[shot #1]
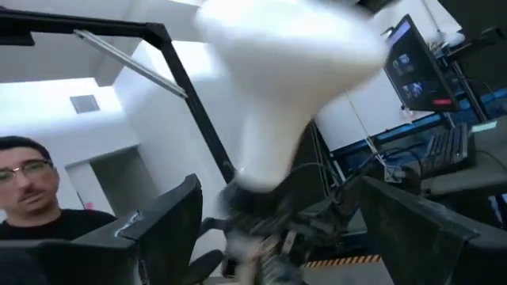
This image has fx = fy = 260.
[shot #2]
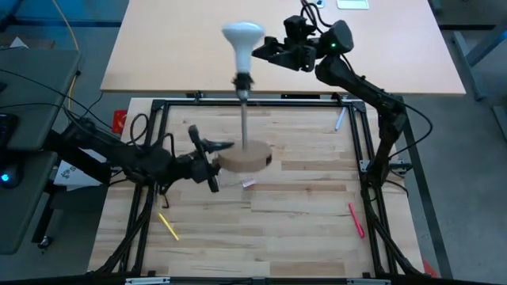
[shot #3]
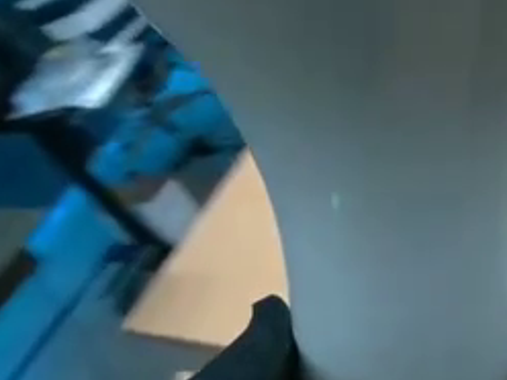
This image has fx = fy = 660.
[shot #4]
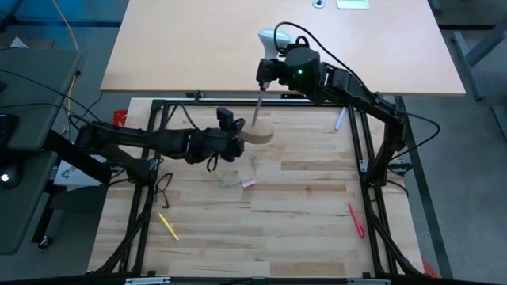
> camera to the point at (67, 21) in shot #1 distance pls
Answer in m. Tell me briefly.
Depth: 0.695 m.
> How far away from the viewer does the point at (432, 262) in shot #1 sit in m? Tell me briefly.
It's 0.067 m away.
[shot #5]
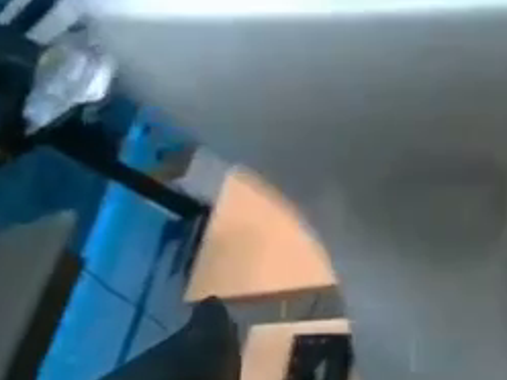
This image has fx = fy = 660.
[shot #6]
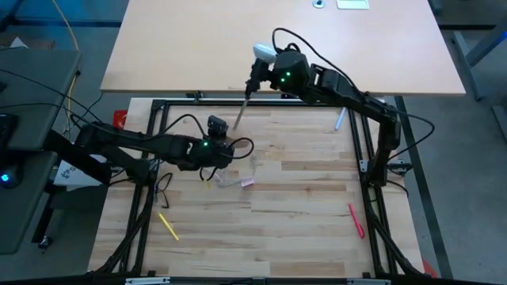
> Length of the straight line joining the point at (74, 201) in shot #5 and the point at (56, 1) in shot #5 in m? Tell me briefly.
Just about 0.937 m.
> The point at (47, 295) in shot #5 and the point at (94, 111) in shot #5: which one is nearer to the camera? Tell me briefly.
Going with the point at (47, 295) in shot #5.
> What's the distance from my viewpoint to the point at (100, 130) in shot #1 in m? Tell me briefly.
Its depth is about 2.221 m.
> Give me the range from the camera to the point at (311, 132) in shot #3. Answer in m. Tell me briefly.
The point at (311, 132) in shot #3 sits about 0.066 m away.
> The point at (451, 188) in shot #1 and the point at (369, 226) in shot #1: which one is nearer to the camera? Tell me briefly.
The closer one is the point at (369, 226) in shot #1.
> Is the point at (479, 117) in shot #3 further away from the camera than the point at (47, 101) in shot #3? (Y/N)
N.
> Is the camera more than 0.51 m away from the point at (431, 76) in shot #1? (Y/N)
Y.
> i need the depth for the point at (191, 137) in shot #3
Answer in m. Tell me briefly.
The camera is 3.422 m from the point at (191, 137) in shot #3.
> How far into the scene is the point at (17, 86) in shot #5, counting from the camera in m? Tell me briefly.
Maybe 2.524 m.
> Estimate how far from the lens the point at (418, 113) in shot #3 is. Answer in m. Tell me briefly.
About 0.061 m.
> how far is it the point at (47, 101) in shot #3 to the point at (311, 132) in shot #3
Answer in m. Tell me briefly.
I get 2.300 m.
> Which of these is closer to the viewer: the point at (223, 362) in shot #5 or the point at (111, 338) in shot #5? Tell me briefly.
The point at (223, 362) in shot #5, by the look of it.
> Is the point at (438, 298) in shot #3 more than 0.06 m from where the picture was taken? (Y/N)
Y.
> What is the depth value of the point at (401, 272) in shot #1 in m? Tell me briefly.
Its depth is about 0.080 m.
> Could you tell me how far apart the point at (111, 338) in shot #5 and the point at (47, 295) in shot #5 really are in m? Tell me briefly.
roughly 1.887 m
